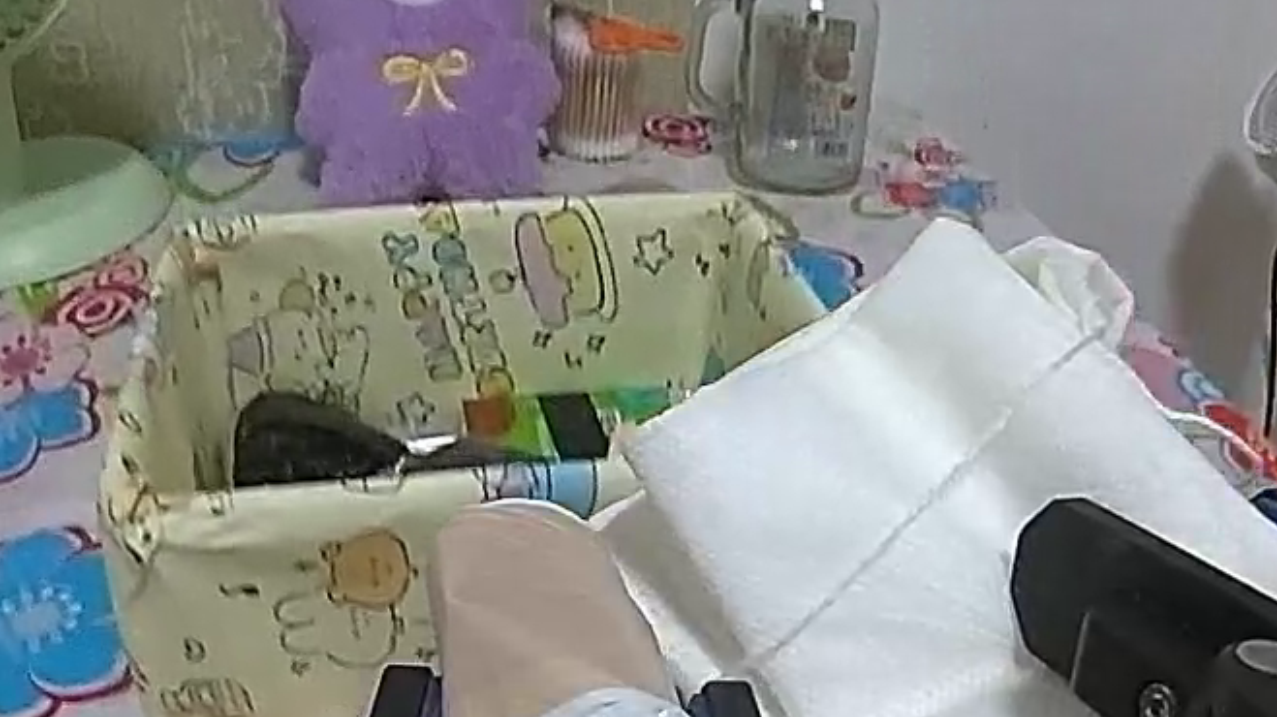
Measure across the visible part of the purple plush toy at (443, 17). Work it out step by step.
Actual size ≈ 12.9 cm
Opposite edges: (297, 37), (535, 6)
Size in pixels = √((535 - 297)² + (37 - 6)²) = 240 px
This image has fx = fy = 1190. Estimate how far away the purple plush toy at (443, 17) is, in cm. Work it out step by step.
Distance from the camera = focal length · actual size / size in pixels = 1190 · 12.9 / 240 = 64.0 cm
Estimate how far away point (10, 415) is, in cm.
45.7
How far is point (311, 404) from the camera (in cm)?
38.8
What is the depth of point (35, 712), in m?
0.325
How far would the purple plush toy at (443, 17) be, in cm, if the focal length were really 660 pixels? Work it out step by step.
Distance from the camera = focal length · actual size / size in pixels = 660 · 12.9 / 240 = 35.5 cm
